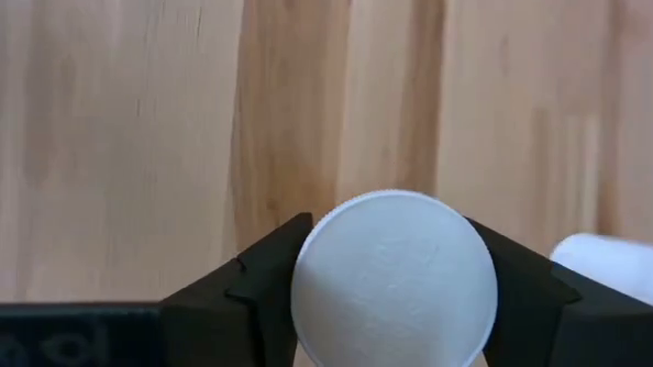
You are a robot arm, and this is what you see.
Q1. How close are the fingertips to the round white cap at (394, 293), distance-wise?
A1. Around 3.2 cm to the round white cap at (394, 293).

